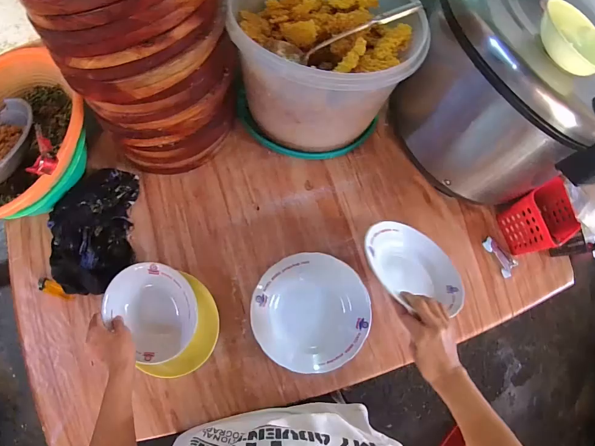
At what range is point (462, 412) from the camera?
0.416 m

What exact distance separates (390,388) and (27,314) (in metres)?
1.272

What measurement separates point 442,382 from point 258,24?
0.604 m

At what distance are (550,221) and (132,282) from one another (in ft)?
2.724

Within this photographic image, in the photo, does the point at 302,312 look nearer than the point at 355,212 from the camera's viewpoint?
Yes

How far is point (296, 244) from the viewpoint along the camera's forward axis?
2.193 feet

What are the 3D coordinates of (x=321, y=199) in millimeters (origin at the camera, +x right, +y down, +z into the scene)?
(44, -44, 697)

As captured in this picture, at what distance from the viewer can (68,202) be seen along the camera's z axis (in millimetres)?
583

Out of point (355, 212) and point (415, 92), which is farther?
point (355, 212)

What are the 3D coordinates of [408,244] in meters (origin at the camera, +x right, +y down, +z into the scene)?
(0.193, 0.036, 0.632)

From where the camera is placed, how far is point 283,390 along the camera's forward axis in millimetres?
592

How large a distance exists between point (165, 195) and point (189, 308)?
22.7cm

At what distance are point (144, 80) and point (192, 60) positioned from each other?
6.6 centimetres

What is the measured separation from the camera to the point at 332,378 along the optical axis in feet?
2.013

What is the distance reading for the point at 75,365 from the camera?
1.844 feet

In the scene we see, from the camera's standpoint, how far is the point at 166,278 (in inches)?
22.66

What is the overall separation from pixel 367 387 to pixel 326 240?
2.949ft

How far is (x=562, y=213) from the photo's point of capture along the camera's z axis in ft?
2.120

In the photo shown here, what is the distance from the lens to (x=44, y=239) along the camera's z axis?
62.0cm

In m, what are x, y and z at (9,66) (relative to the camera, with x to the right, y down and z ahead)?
(-0.608, -0.356, 0.578)
